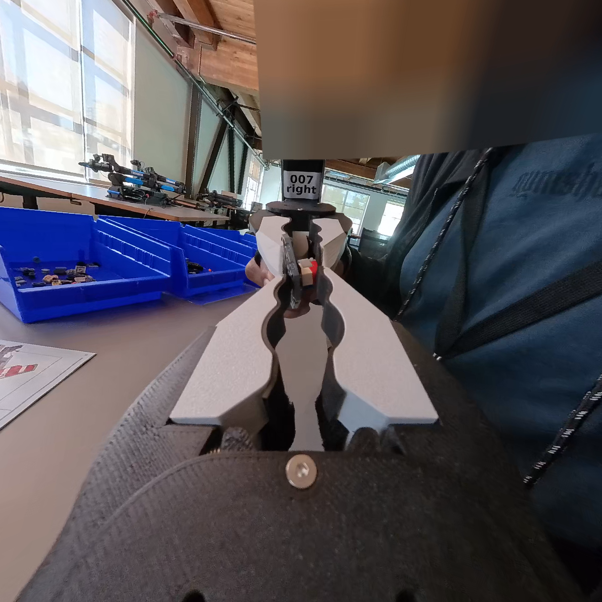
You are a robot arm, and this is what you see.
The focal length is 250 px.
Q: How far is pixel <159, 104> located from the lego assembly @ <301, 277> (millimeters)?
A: I'd say 5666 mm.
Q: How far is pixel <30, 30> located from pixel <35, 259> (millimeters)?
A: I'd say 3584 mm.
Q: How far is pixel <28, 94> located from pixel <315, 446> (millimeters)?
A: I'd say 4019 mm.
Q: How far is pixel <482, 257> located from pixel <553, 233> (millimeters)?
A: I'd say 45 mm.
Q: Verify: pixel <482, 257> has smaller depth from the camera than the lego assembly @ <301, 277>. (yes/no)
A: No.
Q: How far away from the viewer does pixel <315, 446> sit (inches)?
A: About 10.1 in from the camera.
